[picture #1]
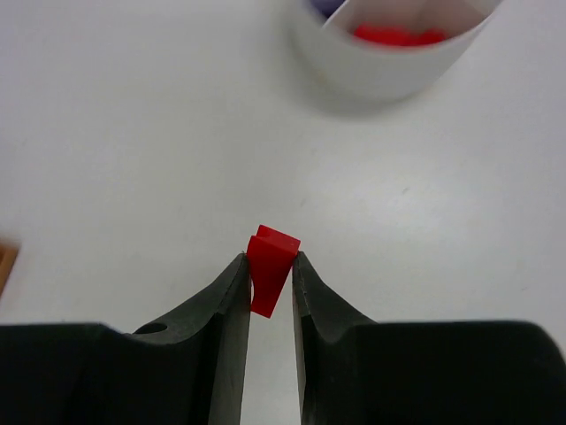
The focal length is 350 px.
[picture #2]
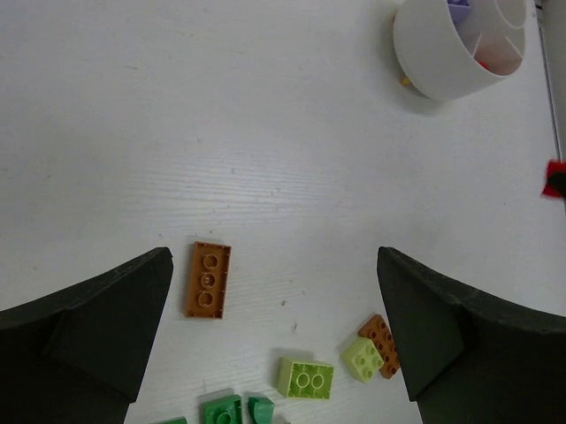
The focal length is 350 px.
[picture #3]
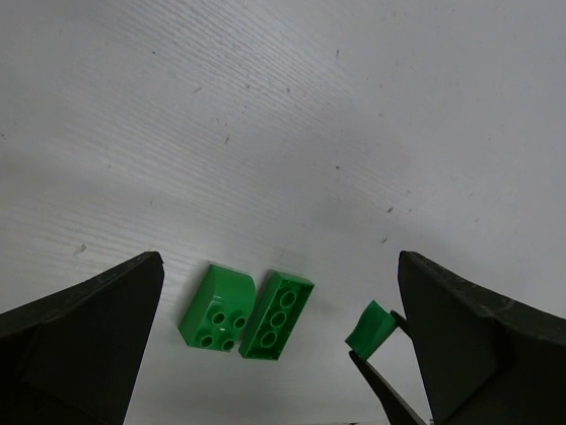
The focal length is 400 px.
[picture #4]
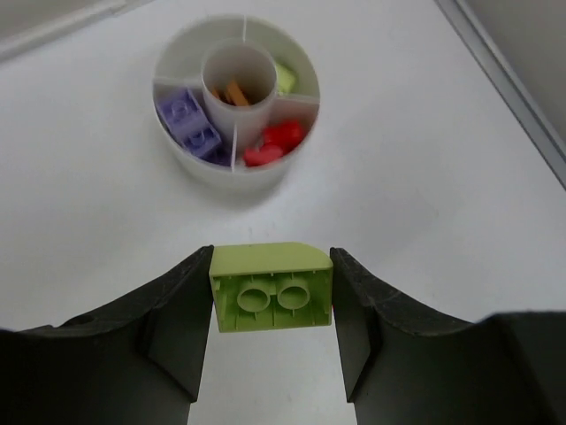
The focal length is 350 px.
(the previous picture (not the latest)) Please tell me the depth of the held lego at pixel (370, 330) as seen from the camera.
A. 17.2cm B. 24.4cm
B
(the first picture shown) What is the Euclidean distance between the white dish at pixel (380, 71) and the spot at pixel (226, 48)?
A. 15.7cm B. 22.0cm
A
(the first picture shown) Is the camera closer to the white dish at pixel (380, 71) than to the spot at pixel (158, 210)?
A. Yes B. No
A
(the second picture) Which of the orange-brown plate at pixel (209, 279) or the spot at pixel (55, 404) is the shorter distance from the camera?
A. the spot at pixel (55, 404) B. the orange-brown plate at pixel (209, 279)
A
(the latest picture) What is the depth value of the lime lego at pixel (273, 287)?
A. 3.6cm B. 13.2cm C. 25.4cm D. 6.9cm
B
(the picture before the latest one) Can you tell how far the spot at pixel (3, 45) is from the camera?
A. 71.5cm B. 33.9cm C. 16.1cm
C
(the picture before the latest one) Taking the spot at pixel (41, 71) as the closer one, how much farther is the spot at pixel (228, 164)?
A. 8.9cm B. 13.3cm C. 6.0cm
C
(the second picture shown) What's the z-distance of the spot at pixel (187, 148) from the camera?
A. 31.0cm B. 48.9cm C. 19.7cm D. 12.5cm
A
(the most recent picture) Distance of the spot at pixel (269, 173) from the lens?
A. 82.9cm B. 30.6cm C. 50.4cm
B
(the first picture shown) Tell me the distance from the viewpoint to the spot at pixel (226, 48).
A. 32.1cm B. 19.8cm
A
